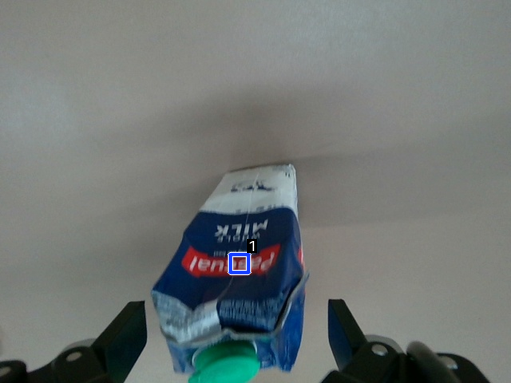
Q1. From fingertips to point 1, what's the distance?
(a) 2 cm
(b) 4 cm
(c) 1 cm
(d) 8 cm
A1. a

